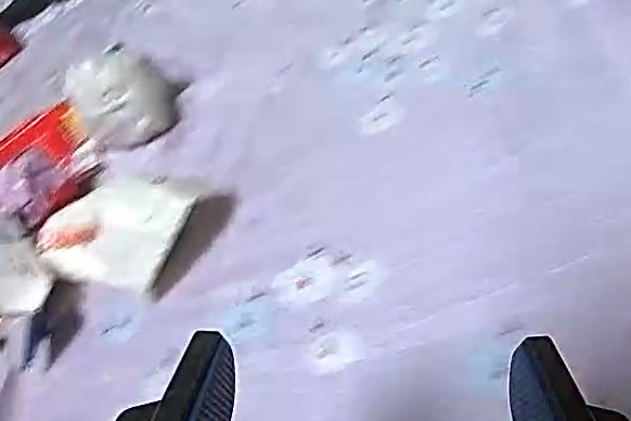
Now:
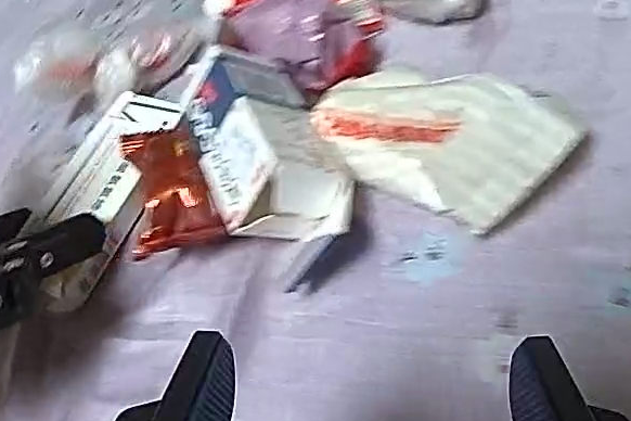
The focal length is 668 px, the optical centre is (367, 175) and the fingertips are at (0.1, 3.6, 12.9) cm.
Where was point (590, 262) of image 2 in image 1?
[225, 298]
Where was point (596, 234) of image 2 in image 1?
[233, 275]
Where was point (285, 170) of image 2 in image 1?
[0, 285]
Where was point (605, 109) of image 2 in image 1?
[249, 174]
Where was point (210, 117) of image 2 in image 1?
out of view
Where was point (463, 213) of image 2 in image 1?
[129, 283]
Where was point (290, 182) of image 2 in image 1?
[5, 293]
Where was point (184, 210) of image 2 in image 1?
out of view
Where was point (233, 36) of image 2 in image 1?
out of view
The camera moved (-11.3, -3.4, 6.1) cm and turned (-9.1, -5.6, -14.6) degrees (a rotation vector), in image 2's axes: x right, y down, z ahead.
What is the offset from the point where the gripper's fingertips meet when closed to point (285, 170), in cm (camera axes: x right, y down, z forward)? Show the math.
Same point in image 1: (0, 285)
Lens distortion: too large to triangulate
Depth by eye: about 22.7 cm
Right of the camera = (x - centre x) * depth / focal length = (285 - 367) * 22.7 / 668 = -2.8 cm
Down from the camera = (y - centre y) * depth / focal length = (170 - 175) * 22.7 / 668 = -0.2 cm
Offset = (right, down, depth) - fingertips = (-2.8, -0.2, 22.7) - (0.1, 3.6, 12.9) = (-2.9, -3.8, 9.8) cm
Between the fingers? no
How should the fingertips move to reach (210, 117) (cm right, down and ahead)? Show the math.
Same point in image 1: out of view, so can't triangulate
Depth by eye: about 25.7 cm
Right of the camera: about -6.2 cm
Down from the camera: about -2.3 cm
Offset = (right, down, depth) - fingertips = (-6.2, -2.3, 25.7) - (0.1, 3.6, 12.9) = (-6.3, -5.9, 12.8) cm
Between the fingers? no
